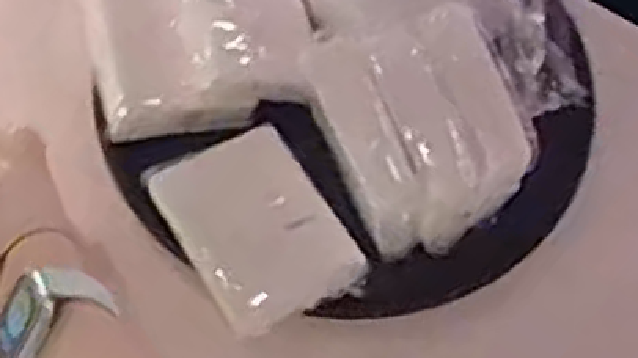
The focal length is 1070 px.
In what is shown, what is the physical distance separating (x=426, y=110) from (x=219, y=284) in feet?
0.56

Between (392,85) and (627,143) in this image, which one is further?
(627,143)

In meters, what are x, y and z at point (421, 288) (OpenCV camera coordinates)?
(0.069, 0.074, 0.717)

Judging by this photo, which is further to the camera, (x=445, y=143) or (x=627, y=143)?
(x=627, y=143)

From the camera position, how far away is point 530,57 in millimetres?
720

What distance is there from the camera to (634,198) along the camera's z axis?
718 millimetres

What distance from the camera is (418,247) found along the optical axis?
2.354ft

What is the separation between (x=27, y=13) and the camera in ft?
2.69

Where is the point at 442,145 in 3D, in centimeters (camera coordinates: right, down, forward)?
(7.6, -2.1, 65.6)

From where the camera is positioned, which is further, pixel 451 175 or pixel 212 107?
pixel 212 107

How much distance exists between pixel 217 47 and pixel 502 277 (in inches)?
9.48

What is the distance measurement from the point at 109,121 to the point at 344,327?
0.21m

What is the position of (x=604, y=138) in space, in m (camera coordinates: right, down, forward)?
(0.197, -0.028, 0.741)

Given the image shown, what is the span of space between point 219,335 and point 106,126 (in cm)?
16.6

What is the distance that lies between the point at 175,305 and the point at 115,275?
0.05m

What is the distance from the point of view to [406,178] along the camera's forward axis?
0.65 metres

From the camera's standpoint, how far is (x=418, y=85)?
666 millimetres

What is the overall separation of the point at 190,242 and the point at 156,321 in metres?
0.06

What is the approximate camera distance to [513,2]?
706mm

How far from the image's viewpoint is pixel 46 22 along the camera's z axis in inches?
32.03

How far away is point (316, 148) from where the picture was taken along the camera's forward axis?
72.7cm
